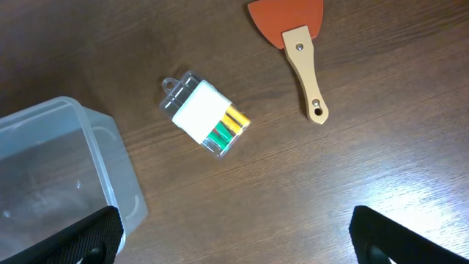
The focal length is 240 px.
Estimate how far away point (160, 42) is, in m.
0.35
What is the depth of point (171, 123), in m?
0.35
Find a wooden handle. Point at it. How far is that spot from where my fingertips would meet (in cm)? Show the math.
Where the fingertips would meet: at (231, 218), depth ≈ 9.5 cm
Wooden handle: at (297, 37), depth ≈ 31.3 cm
Ahead = object depth - fingertip depth = 31.3 - 9.5 = 21.8 cm
Right of the fingertips ≈ 8.7 cm
Down from the fingertips ≈ -15.9 cm
Straight-line distance = √(ahead² + right² + down²) = √(21.8² + 8.7² + (-15.9)²) = 28.4 cm
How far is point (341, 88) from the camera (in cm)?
32.3
